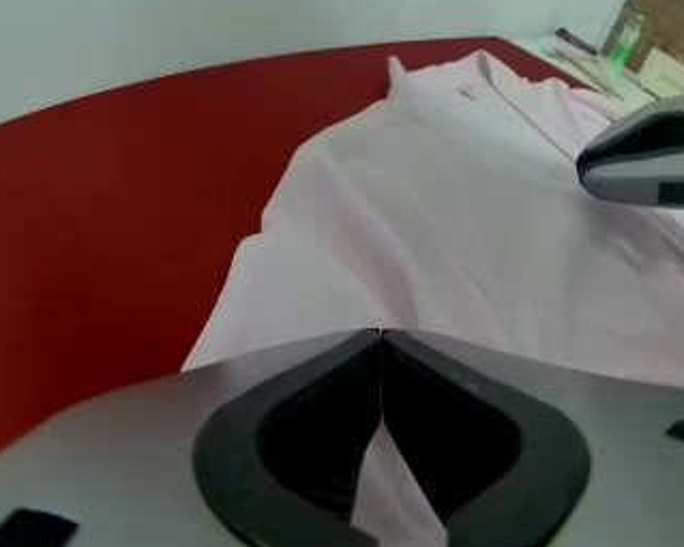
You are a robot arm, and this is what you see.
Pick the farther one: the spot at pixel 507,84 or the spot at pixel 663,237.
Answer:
spot at pixel 507,84
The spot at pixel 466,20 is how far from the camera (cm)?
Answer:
42.5
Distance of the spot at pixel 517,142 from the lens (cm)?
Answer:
24.8
